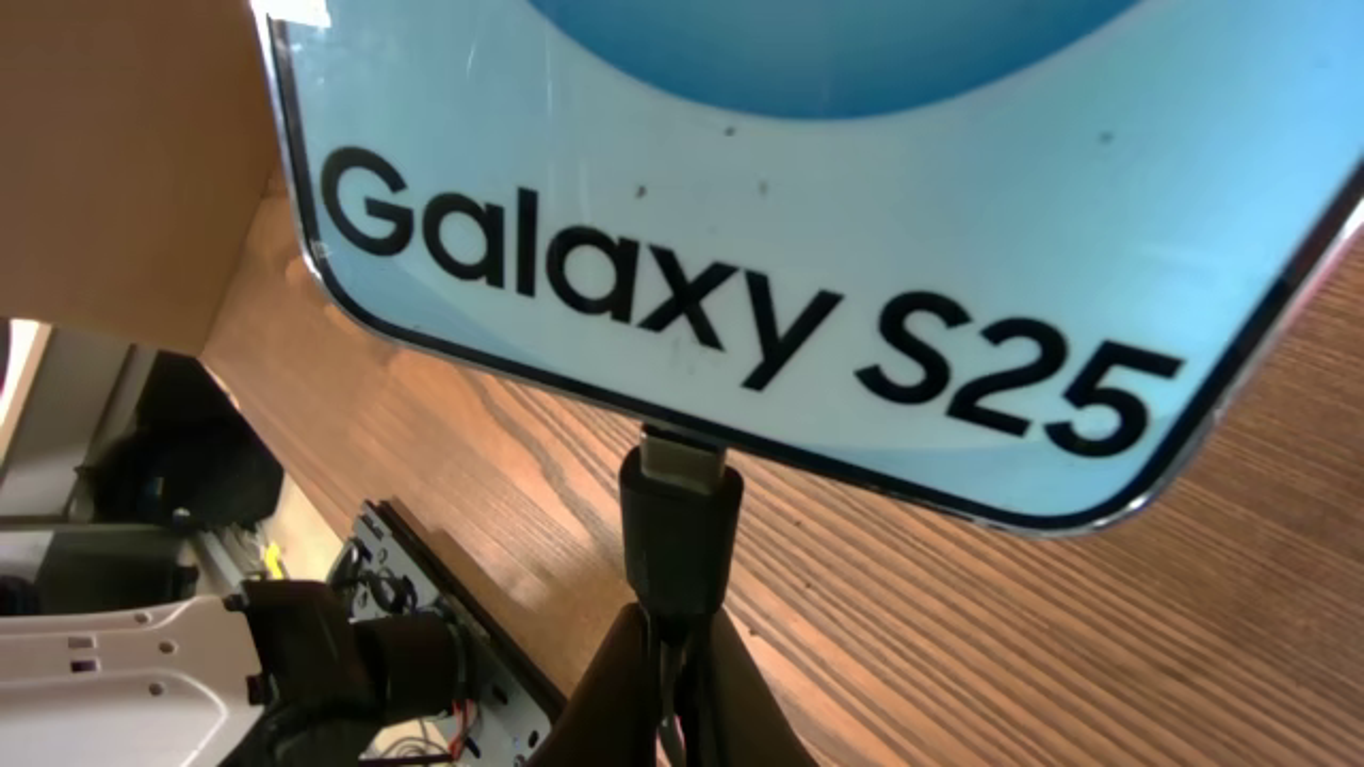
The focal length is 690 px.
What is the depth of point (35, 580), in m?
1.849
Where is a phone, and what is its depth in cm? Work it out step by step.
Pixel: (911, 241)
Opposite edges: (312, 266), (1326, 266)
Size in pixels = 1326 − 312 = 1014 px
Real size ≈ 7.1 cm
Depth = focal length × real size ÷ size in pixels = 690 × 7.1 ÷ 1014 = 4.8 cm
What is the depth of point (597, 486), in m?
0.426
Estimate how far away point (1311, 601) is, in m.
0.242
